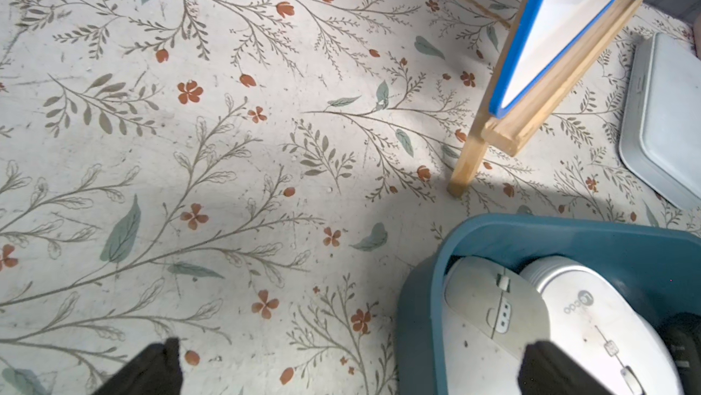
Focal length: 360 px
Moving straight along its axis, the tool tip reaches the level of the teal storage box located at [668, 272] after 14 cm.
To aim the arm at the easel located at [506, 133], jog it 9 cm to the right and 1 cm up.
With respect to the gripper tips, the lateral displacement of the teal storage box located at [668, 272] is 24 cm to the right.
The remaining forward travel before the fingers are even with the easel located at [506, 133] is 12 cm.
